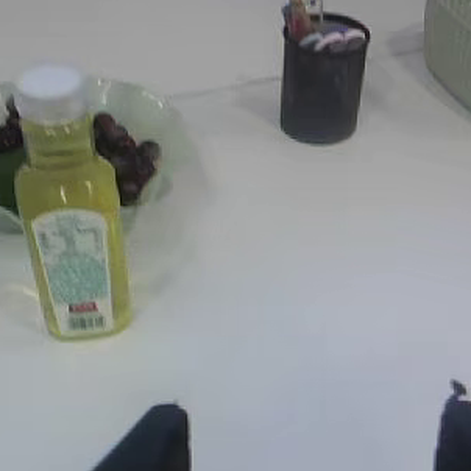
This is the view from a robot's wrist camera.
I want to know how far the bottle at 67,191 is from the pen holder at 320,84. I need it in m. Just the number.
0.315
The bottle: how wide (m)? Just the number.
0.060
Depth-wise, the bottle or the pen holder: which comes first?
bottle
